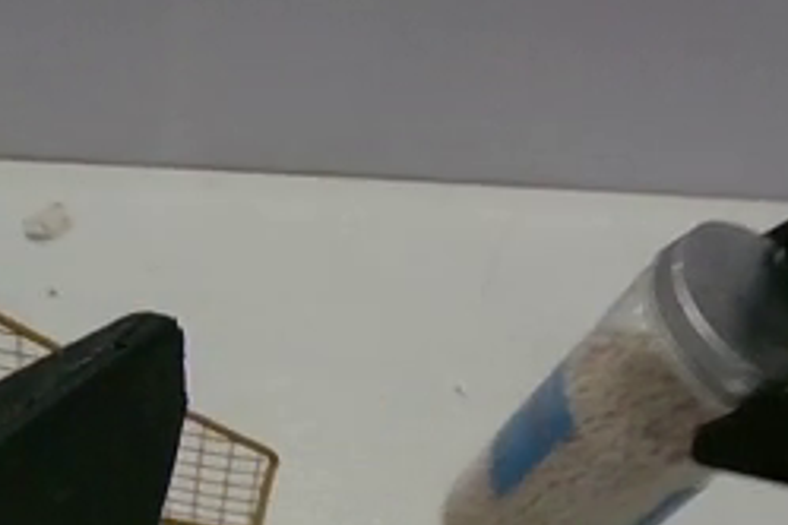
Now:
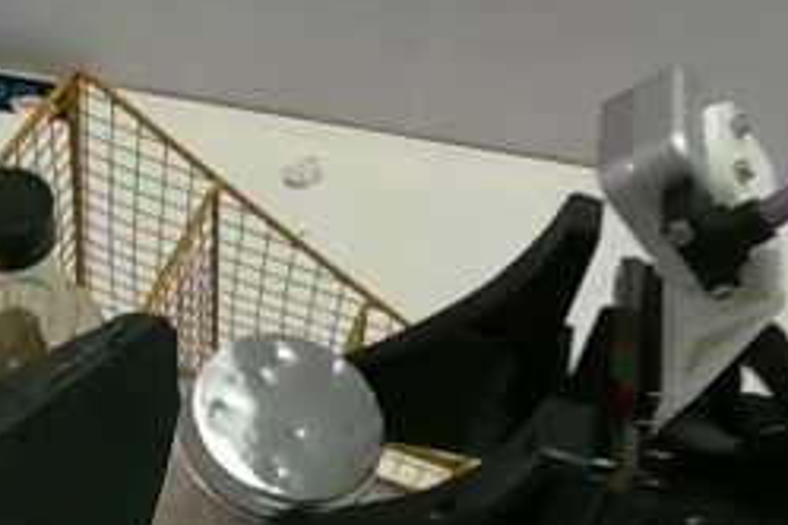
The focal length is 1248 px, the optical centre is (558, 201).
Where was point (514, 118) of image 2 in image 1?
[279, 135]
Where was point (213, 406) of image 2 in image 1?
out of view
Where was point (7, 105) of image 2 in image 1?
out of view
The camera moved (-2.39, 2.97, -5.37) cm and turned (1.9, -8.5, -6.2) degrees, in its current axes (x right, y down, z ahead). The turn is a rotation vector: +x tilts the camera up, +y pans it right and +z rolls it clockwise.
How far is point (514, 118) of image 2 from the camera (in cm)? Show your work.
Match in image 1: (279, 135)
Lens distortion: small
With the camera's turn undone = (279, 135) rotated by (-1.9, 8.5, 6.2) degrees = (475, 158)
Disparity in y = 158 − 118 = 40 px
Pixels from centre = 158 − 201 = -43 px
Depth = (focal length × move down − pixels from centre × move ahead) ÷ disparity = (1248 × 2.97 − (-43) × (-5.37)) ÷ 40 = (3706.56 − 230.91) ÷ 40 = 3475.65 ÷ 40 = 86.9 cm
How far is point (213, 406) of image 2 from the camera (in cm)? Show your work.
Match in image 1: out of view, so can't triangulate
Depth by eye ≈ 33.7 cm
